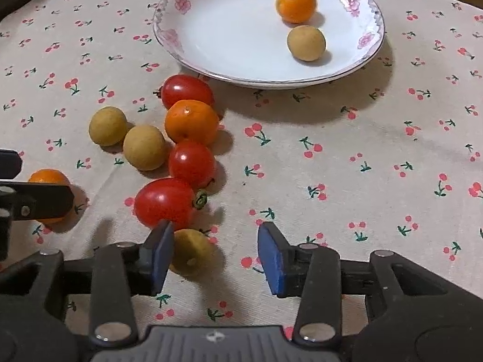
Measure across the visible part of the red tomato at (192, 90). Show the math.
True span ≈ 3.4 cm
Endpoints: (160, 92), (210, 89)
Span in the image = √((210 − 160)² + (92 − 89)²) = 50 px
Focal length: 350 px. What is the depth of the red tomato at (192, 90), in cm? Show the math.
Distance from the camera = focal length × true span / span in the image = 350 × 3.4 / 50 = 23.8 cm
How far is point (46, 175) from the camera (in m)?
0.20
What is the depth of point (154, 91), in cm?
26.1
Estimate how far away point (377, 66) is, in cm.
25.6
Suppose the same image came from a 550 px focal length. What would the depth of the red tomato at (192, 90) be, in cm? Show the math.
Distance from the camera = focal length × true span / span in the image = 550 × 3.4 / 50 = 37.4 cm
